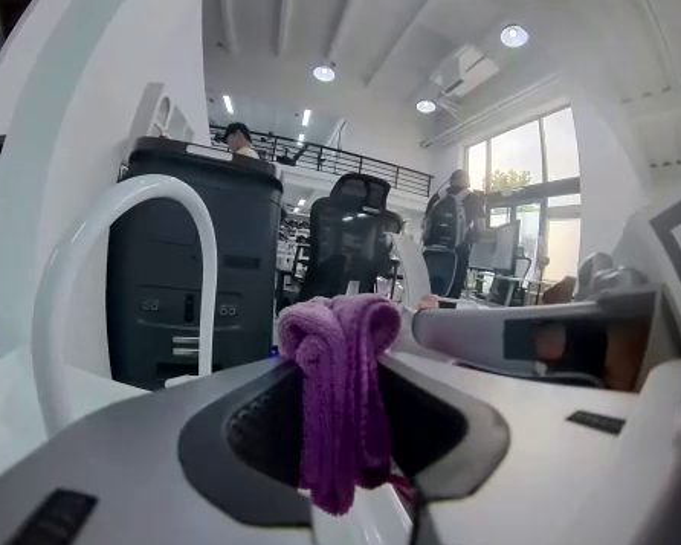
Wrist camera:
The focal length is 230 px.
The purple cloth seen at <338, 380>: more than 7.7 inches from the lens or not?
=> No
how far the purple cloth seen at <338, 380> from the surface at <313, 238>
Use a full sentence.
=> Going straight from the purple cloth seen at <338, 380> to the surface at <313, 238> covers 37.5 inches.
Compute the depth difference, the surface at <258, 187> minus the surface at <216, 277>. Use a full sentence.
=> Taking the surface at <216, 277> as the reference, the surface at <258, 187> is farther away by 17.3 inches.
Find which of the surface at <522, 341> and the surface at <321, 101> lies farther from the camera. Use a full sentence.
=> Comparing the surface at <522, 341> with the surface at <321, 101>, the object at greater depth is the surface at <321, 101>.
depth from camera for the surface at <313, 238>
Use a full sentence.
=> The distance between the lens and the surface at <313, 238> is 40.2 inches.
how far away is the surface at <133, 318> from the camera in this shot
Use a full sentence.
=> Looking through the camera, the surface at <133, 318> is about 21.5 inches away.
Estimate the camera's range to the surface at <307, 176>. Use a full sentence.
=> The z-distance from the camera to the surface at <307, 176> is 228.4 inches.
